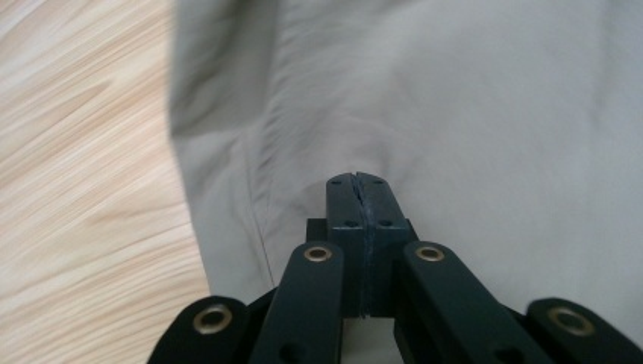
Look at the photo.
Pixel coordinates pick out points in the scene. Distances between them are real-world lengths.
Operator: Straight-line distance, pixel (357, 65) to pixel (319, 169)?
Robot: 1.5 inches.
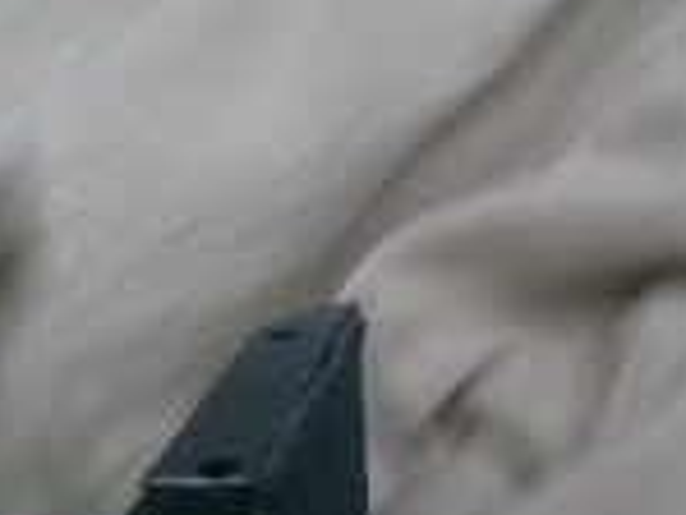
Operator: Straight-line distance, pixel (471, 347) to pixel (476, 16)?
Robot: 2.6 inches.
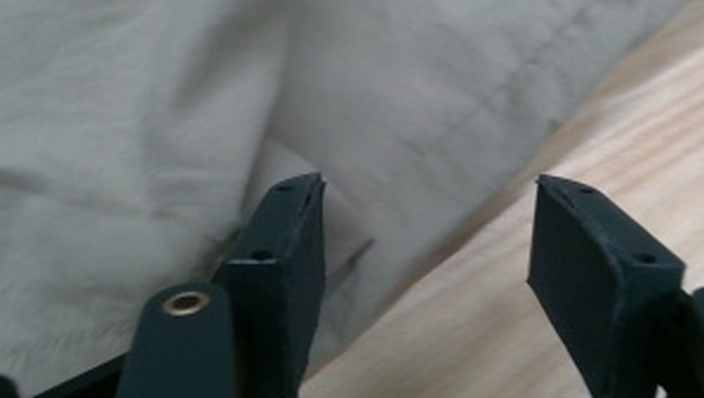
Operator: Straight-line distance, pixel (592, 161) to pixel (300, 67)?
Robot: 3.2 inches.
